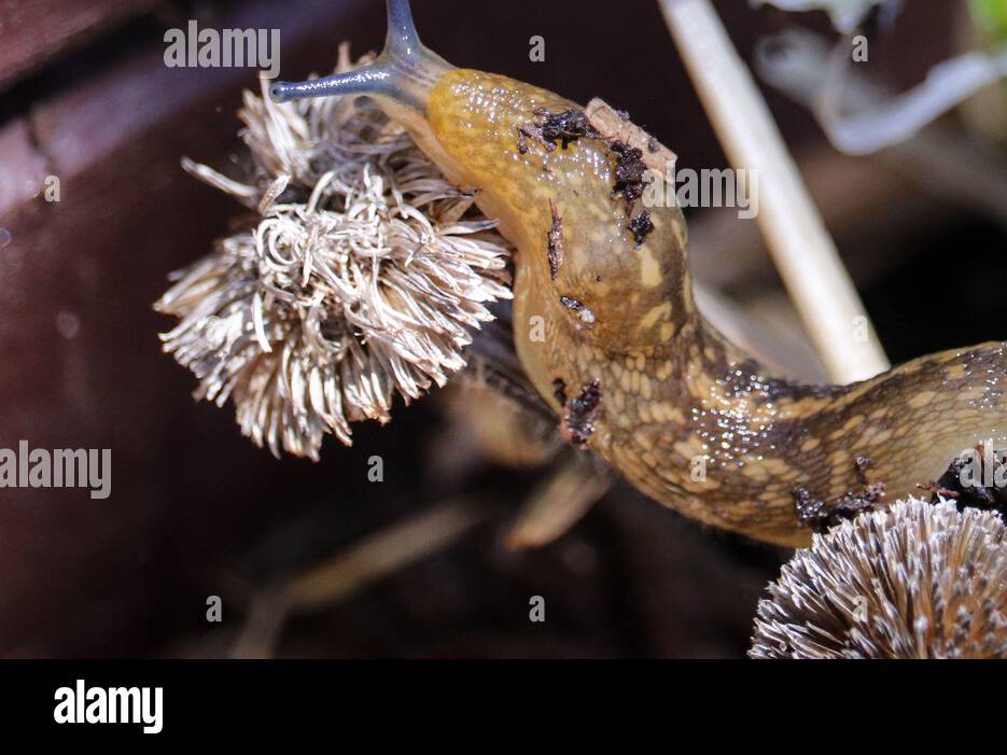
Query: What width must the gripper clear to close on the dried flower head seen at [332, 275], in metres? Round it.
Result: around 0.02m
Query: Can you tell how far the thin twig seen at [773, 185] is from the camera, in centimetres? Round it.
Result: around 13cm
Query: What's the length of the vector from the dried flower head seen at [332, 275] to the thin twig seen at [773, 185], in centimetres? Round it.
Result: around 4cm
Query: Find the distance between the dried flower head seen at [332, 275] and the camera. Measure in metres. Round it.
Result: around 0.11m
